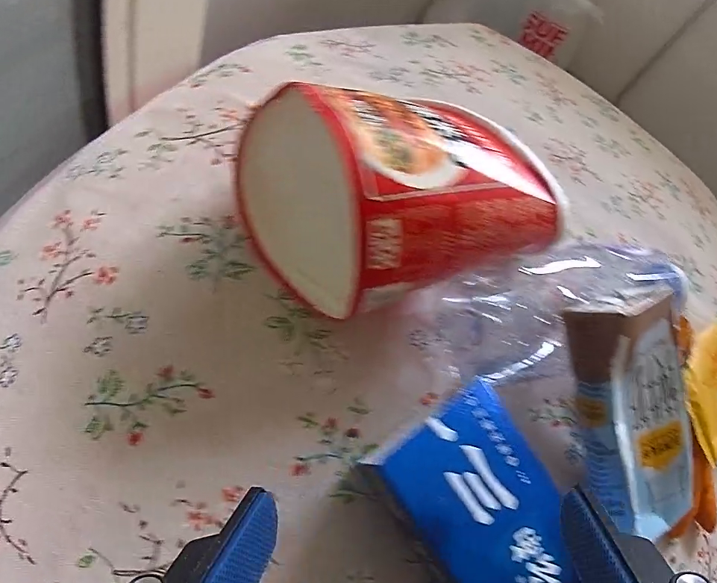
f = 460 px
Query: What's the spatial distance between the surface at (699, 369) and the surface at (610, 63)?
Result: 0.87 meters
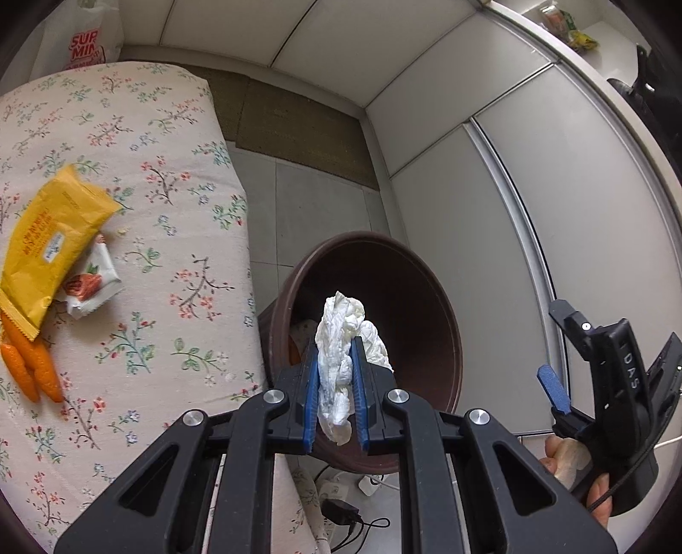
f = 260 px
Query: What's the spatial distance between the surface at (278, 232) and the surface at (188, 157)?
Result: 0.36 meters
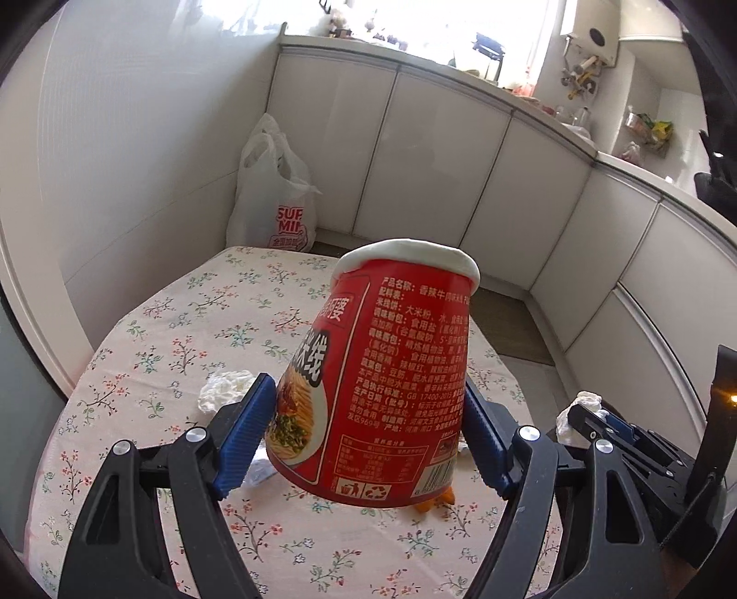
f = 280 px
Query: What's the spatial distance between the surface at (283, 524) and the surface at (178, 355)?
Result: 0.23 meters
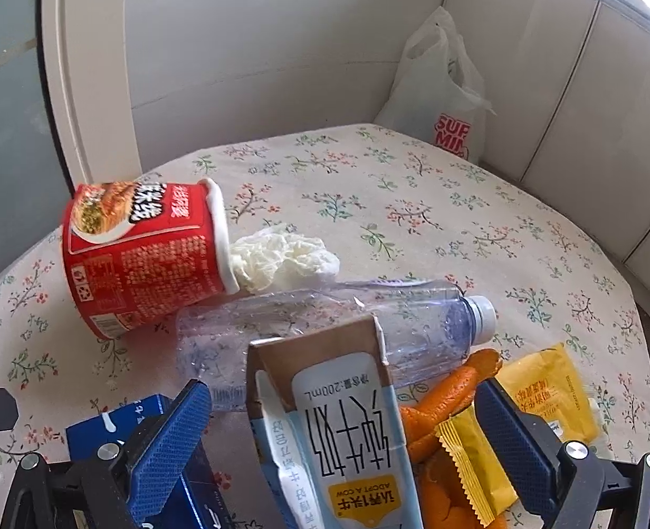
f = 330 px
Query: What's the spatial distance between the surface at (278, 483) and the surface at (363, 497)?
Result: 0.03 meters
